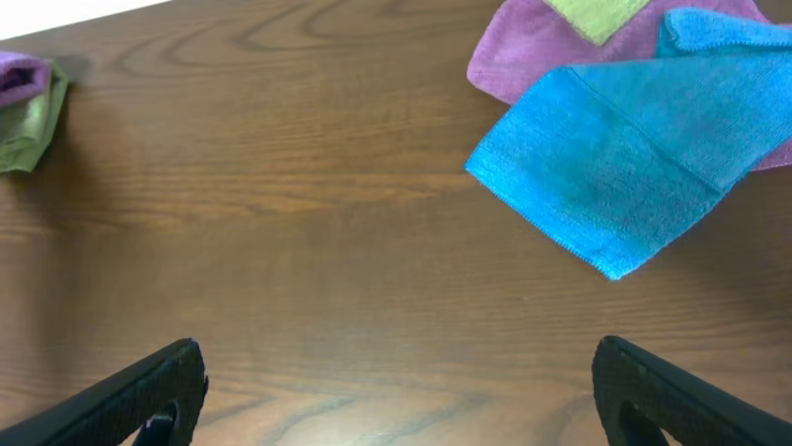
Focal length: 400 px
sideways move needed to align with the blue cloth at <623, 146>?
Roughly 7.7 in right.
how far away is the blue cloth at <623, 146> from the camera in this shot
Its depth is about 13.4 in.
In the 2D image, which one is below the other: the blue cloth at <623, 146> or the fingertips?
The fingertips appear below the blue cloth at <623, 146> in the 2D image.
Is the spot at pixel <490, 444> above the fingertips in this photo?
No.
